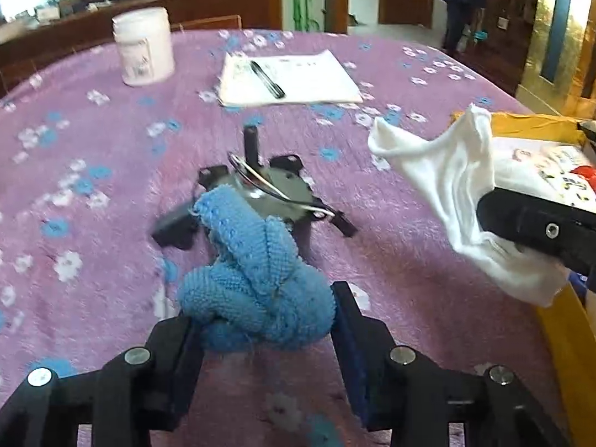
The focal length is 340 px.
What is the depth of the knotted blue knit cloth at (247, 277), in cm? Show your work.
Actual span ≈ 3.9 cm
Endpoints: (194, 319), (295, 241)
Apparent span = √((295 − 194)² + (319 − 241)²) = 128 px
Depth = focal length × actual span / apparent span = 340 × 3.9 / 128 = 10.4 cm
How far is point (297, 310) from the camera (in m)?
0.10
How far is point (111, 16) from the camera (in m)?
0.93
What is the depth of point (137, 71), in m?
0.45
